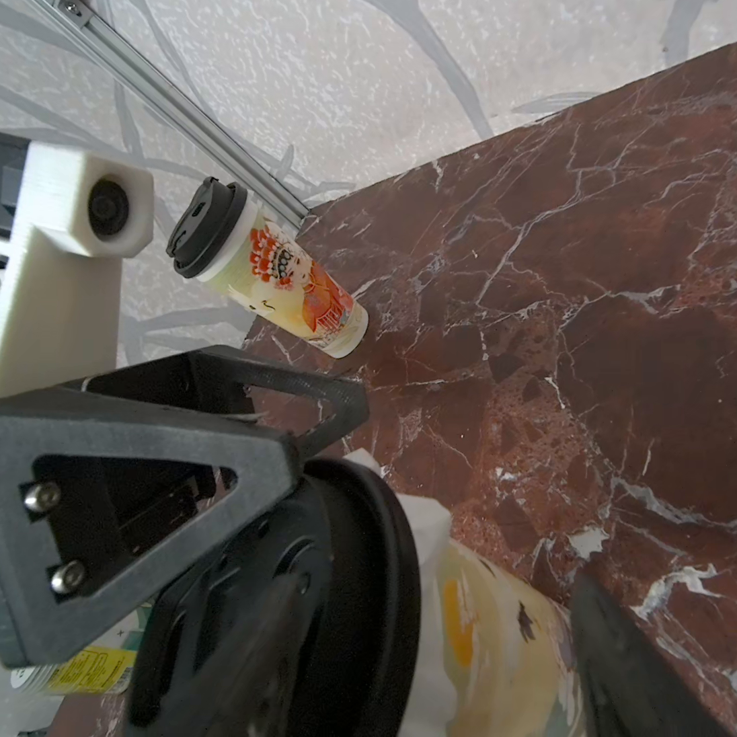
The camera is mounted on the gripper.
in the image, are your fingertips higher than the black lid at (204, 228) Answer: No.
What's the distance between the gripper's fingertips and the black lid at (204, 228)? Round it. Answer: Something like 35 cm.
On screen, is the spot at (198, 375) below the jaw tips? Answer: No.
